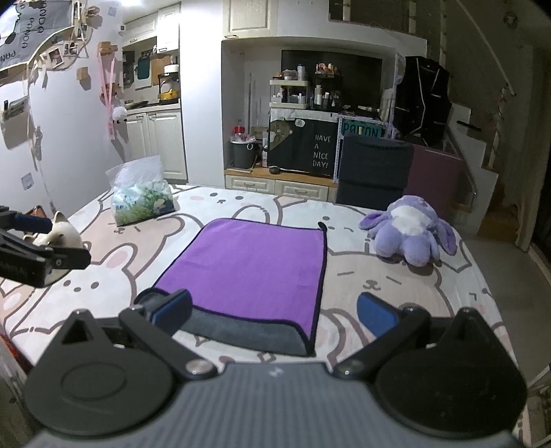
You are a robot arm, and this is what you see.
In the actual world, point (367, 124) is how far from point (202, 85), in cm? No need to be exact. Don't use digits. One hundred forty-six centimetres
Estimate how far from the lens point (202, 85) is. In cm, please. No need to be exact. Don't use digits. One hundred ninety-three centimetres
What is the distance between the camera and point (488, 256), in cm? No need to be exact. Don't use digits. One hundred seventy-two centimetres
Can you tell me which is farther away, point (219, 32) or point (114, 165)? Point (219, 32)
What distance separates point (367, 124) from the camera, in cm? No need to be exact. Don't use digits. One hundred eighty-five centimetres
